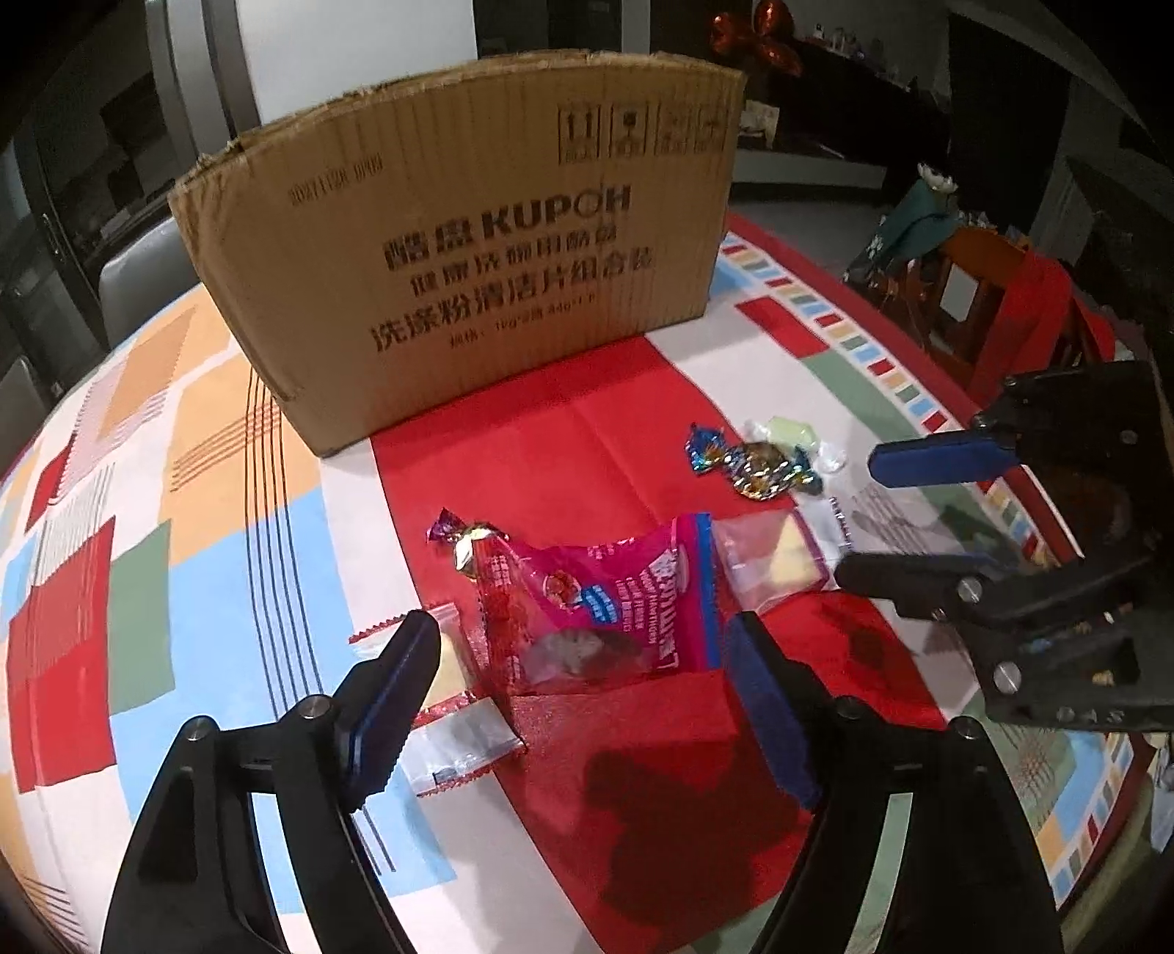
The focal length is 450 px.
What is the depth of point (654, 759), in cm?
13.1
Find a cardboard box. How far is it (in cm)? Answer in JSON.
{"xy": [401, 246], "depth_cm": 13.6}
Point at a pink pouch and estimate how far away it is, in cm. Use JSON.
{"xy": [613, 614], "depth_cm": 12.6}
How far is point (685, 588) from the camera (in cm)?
13.6
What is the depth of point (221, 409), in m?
0.229
